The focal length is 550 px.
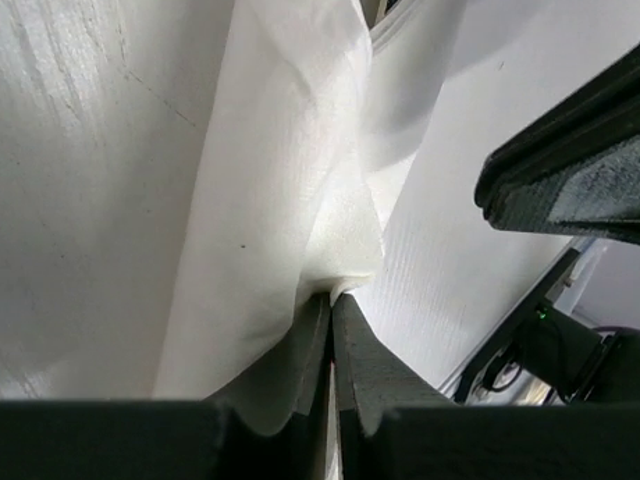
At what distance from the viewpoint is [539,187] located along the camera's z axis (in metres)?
0.118

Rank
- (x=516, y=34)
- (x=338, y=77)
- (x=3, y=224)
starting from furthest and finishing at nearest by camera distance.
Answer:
(x=516, y=34) > (x=338, y=77) > (x=3, y=224)

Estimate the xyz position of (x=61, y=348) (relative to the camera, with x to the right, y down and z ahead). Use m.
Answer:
(-0.051, 0.022, 0.109)

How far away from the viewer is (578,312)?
2.634ft

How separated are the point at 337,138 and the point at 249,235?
0.028 meters

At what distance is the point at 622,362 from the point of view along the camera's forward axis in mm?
431

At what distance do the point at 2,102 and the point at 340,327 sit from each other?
71 mm

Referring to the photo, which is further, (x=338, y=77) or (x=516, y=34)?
(x=516, y=34)

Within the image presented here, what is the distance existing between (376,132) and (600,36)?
174mm

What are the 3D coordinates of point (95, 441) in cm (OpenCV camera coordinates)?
(-1.3, 1.2, 3.2)

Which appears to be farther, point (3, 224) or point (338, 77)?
point (338, 77)

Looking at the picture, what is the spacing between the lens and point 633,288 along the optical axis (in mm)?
733

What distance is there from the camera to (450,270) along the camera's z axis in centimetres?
27.9

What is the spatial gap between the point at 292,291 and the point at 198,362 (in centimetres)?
2.8

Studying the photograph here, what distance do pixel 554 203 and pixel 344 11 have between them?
2.44 inches

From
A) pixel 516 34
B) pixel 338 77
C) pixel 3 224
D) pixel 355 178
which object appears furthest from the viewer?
pixel 516 34

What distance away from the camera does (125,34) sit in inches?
3.40

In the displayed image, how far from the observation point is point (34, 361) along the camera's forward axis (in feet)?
0.348

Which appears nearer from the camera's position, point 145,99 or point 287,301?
point 145,99

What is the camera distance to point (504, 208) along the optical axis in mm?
123

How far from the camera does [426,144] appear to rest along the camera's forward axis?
0.593 ft

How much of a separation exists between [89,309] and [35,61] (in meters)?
0.050

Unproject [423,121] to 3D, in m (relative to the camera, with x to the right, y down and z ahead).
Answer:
(0.032, -0.037, 0.168)
